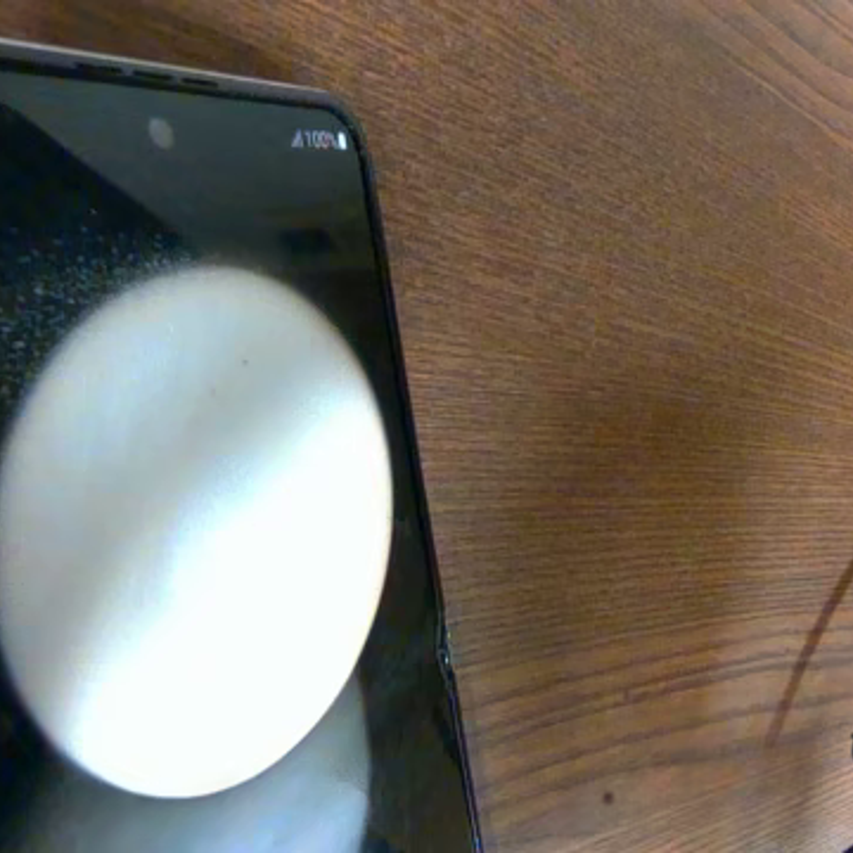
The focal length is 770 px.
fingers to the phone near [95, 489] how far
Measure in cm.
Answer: 5.3
